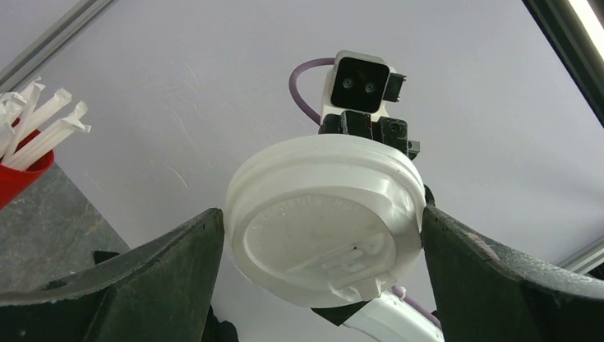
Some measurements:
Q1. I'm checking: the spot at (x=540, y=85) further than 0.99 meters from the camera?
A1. nope

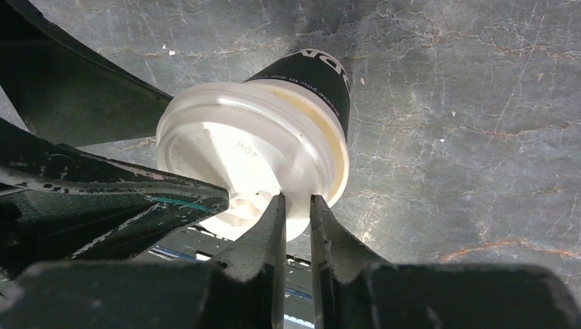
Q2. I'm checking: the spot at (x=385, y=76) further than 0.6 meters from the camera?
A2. nope

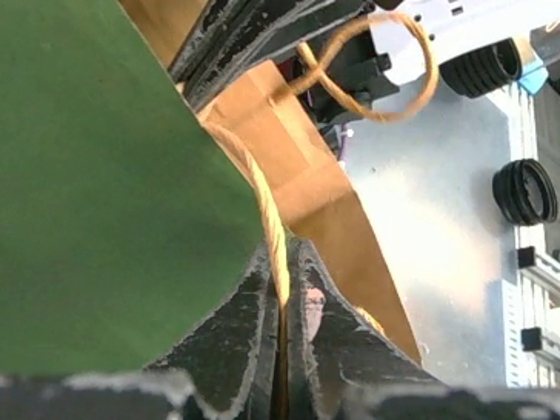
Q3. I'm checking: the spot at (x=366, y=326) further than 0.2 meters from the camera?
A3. nope

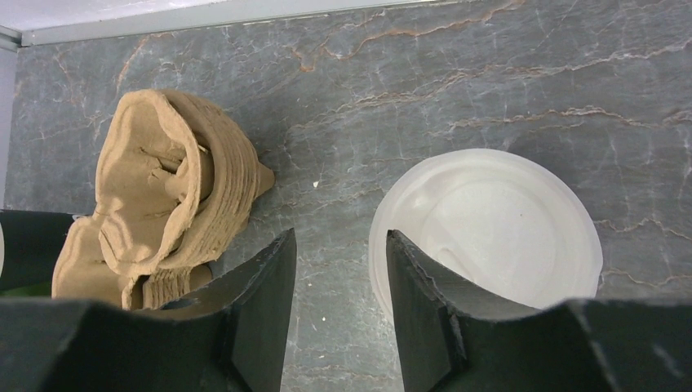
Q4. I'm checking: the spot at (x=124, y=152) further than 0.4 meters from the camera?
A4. nope

